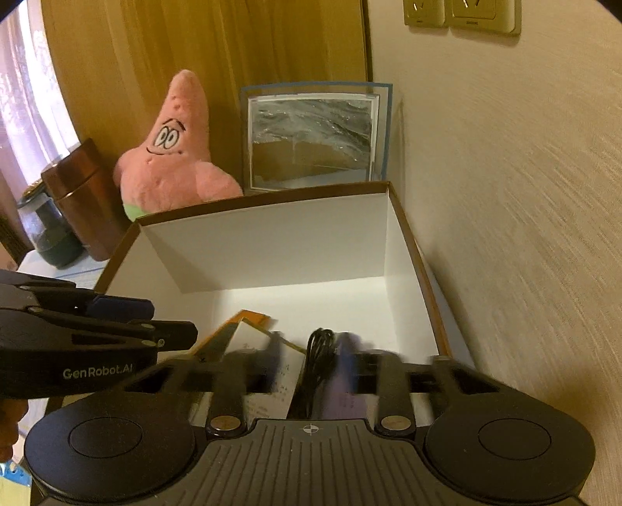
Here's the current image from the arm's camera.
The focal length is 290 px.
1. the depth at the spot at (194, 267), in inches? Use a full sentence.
The depth of the spot at (194, 267) is 11.8 inches.
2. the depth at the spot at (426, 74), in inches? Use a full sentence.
The depth of the spot at (426, 74) is 8.7 inches.
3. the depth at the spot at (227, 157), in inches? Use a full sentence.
The depth of the spot at (227, 157) is 17.0 inches.
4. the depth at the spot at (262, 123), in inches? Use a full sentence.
The depth of the spot at (262, 123) is 14.5 inches.
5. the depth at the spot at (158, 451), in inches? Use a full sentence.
The depth of the spot at (158, 451) is 1.7 inches.
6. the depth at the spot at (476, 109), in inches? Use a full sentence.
The depth of the spot at (476, 109) is 6.6 inches.
